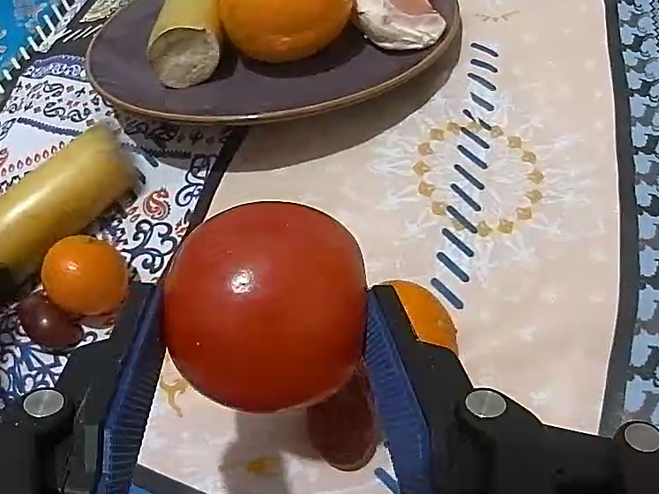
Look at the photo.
| the red tomato physical width | 42 millimeters |
| the dark round plate z distance from camera | 254 millimeters |
